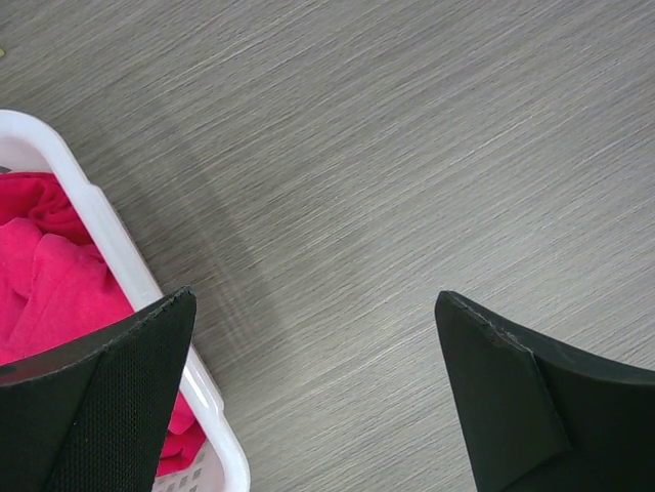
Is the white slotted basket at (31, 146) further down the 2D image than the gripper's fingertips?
No.

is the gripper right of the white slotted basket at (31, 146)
yes

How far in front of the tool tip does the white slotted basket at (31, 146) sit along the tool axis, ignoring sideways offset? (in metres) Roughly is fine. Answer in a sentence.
Along where the gripper points, the separation between its tips and the white slotted basket at (31, 146) is 0.10 m.

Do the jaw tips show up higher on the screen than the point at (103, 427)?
Yes.

